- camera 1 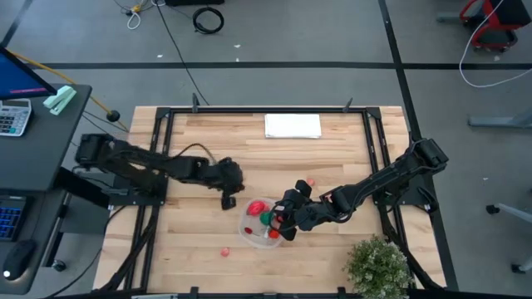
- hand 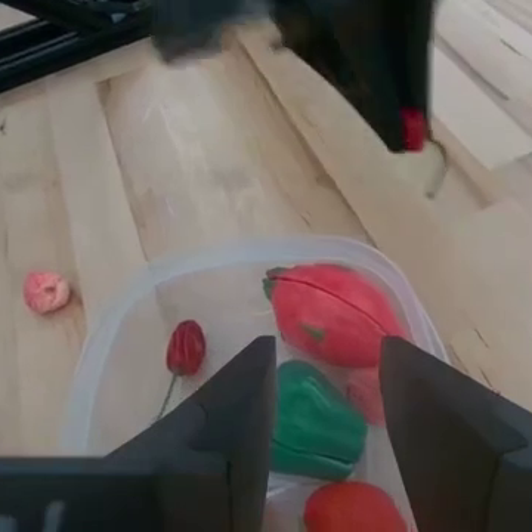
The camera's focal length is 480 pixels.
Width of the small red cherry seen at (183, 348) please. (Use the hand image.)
21 mm
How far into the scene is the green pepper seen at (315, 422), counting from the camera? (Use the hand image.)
197 mm
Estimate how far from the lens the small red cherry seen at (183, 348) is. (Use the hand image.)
252 mm
